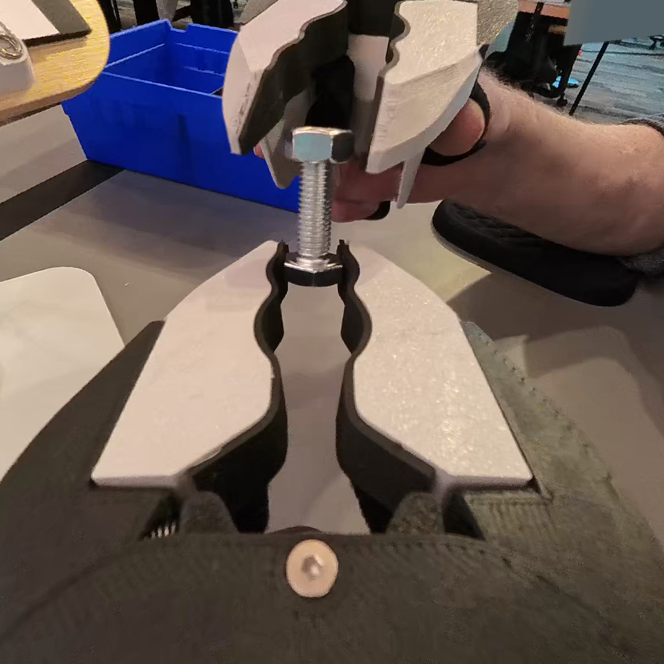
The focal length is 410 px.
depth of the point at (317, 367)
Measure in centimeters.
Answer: 28.2 cm.
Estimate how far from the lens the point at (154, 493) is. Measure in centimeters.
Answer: 6.3 cm.
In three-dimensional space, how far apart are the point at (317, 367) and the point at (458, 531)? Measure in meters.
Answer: 0.217 m.
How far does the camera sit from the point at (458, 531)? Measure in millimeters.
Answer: 67 mm.
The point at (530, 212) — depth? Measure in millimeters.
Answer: 312 mm.
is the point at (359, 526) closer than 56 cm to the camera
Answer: Yes.
